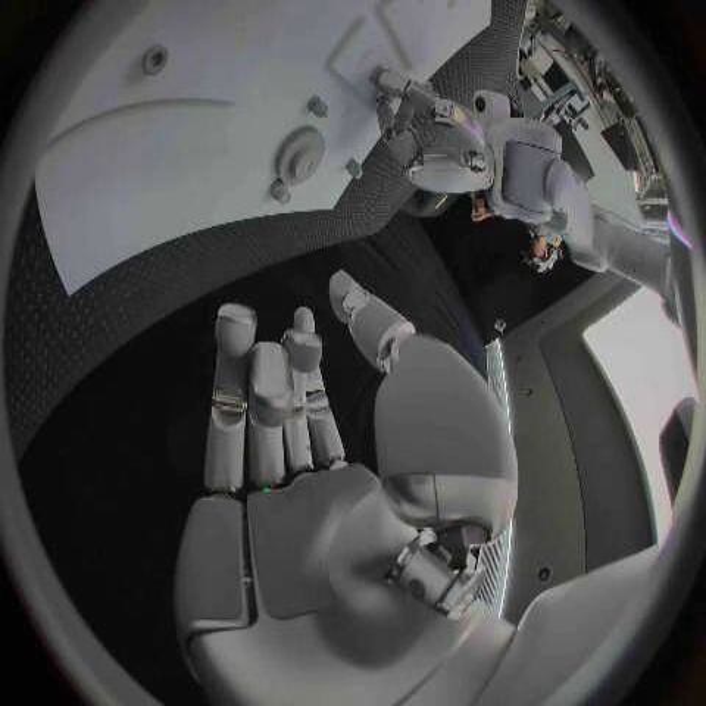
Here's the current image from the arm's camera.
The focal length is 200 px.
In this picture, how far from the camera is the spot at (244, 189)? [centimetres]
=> 16.8 centimetres.
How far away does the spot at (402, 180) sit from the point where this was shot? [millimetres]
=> 463 millimetres.
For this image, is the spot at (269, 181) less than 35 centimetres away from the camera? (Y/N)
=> Y.
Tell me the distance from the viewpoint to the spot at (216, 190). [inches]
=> 5.6 inches.
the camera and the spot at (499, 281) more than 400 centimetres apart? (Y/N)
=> N.
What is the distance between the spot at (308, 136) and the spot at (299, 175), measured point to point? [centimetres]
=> 3.8 centimetres.
